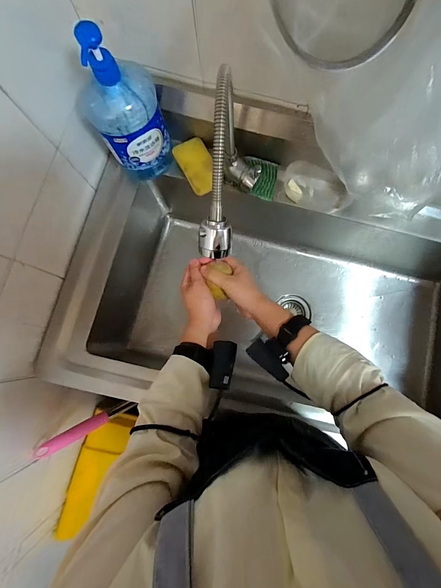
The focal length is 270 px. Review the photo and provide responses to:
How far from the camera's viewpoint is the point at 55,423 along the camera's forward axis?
0.698 metres

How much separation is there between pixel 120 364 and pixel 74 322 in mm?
124

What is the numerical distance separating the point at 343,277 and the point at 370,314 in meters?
0.145

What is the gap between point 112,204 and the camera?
61.3cm

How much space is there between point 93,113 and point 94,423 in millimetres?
658

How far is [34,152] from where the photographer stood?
1.516ft

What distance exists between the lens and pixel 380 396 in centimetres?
30.1

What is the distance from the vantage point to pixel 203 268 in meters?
0.474

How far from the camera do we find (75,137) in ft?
1.746

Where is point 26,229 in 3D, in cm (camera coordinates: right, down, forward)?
(-30.3, -10.3, 48.0)

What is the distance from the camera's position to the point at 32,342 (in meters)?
0.548

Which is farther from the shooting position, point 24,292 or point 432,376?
point 432,376

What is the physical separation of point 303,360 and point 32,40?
1.916ft

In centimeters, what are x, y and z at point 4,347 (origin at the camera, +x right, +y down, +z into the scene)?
(-34.7, 9.0, 49.3)

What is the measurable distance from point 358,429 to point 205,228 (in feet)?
1.043

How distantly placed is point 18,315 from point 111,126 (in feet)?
1.149

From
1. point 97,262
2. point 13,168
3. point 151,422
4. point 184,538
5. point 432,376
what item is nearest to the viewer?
point 184,538

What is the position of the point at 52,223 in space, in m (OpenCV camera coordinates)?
(-0.293, -0.126, 0.532)

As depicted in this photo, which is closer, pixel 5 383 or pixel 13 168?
pixel 13 168

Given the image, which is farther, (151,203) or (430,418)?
(151,203)

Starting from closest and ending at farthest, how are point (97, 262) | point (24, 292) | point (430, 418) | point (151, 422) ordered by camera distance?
point (430, 418) → point (151, 422) → point (24, 292) → point (97, 262)

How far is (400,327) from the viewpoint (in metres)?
0.760

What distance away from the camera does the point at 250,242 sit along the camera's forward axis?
0.815 metres
